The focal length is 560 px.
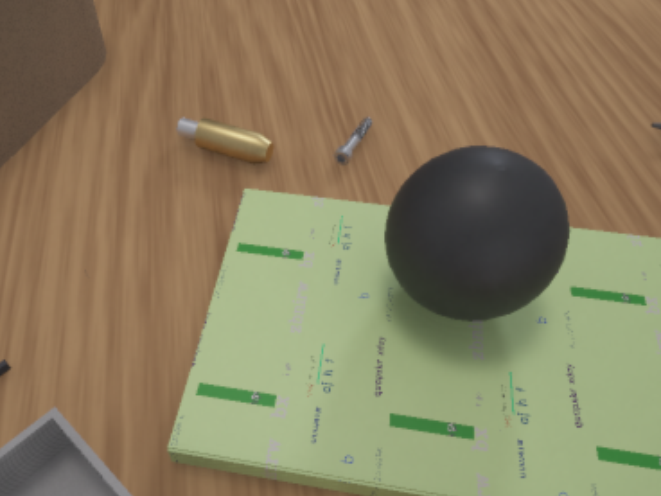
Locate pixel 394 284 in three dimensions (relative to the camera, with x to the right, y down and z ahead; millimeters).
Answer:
(26, 16, 242)

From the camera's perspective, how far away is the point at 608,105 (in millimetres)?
359

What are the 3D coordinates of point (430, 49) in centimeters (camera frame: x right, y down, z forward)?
(6.2, -12.7, 38.9)

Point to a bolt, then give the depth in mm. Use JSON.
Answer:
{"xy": [352, 142], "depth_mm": 309}

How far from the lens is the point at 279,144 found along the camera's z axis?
31.6cm

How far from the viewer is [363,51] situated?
1.257ft

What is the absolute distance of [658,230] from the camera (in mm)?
292

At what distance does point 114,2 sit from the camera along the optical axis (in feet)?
1.339

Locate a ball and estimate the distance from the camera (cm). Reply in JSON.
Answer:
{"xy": [476, 232], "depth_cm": 18.7}

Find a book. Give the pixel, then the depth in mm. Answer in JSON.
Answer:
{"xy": [467, 399], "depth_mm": 208}

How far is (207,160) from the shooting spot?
0.303m

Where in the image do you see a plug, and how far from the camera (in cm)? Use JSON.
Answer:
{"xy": [227, 139], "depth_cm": 29.5}

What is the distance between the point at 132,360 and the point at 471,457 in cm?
13.5

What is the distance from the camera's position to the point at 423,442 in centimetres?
19.5

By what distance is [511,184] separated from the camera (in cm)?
19.1
